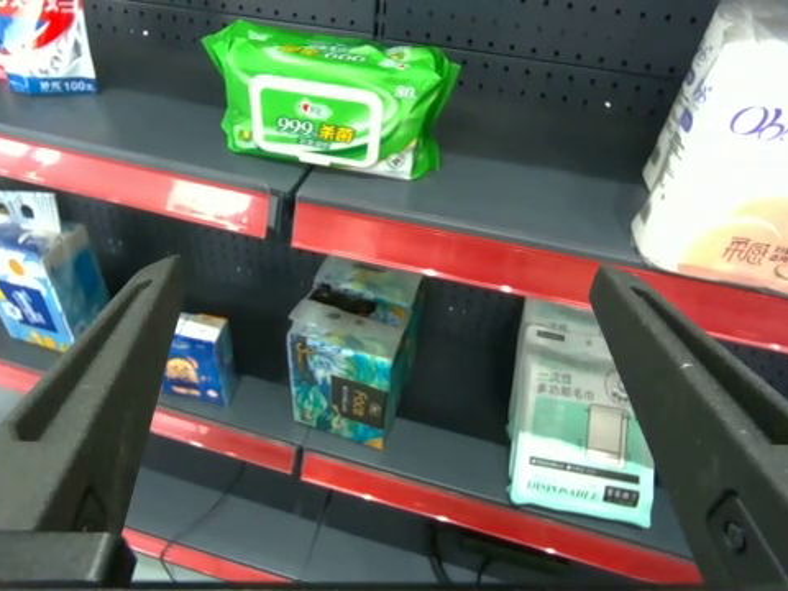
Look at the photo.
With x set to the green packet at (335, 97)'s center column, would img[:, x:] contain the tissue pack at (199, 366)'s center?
no

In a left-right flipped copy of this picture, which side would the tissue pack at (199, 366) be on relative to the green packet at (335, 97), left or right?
right

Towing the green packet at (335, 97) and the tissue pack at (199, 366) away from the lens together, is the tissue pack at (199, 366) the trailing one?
no

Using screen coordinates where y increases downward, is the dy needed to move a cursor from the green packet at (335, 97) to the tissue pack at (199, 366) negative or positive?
positive

